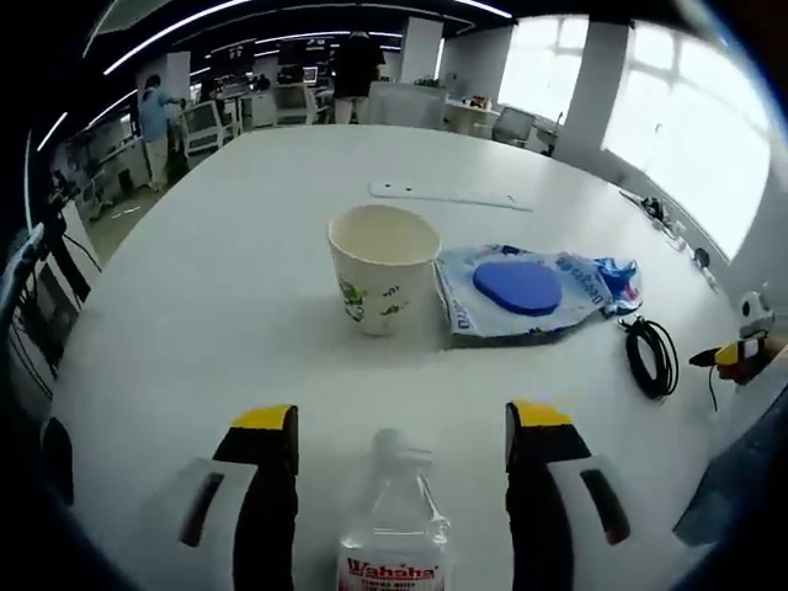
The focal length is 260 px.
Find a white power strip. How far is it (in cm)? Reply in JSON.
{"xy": [450, 196], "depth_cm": 40.0}
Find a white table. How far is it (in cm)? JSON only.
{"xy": [185, 308], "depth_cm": 18.9}
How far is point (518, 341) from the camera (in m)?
0.215
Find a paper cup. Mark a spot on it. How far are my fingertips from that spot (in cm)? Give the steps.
Where the fingertips would meet: at (397, 392), depth ≈ 12.4 cm
Paper cup: at (383, 269), depth ≈ 14.5 cm
Ahead = object depth − fingertip depth = 14.5 − 12.4 = 2.1 cm
Right of the fingertips ≈ -0.8 cm
Down from the fingertips ≈ -6.4 cm
Distance = √(ahead² + right² + down²) = √(2.1² + (-0.8)² + (-6.4)²) = 6.8 cm
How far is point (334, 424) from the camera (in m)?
0.151
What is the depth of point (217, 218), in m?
0.295
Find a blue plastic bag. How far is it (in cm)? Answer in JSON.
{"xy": [530, 288], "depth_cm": 24.3}
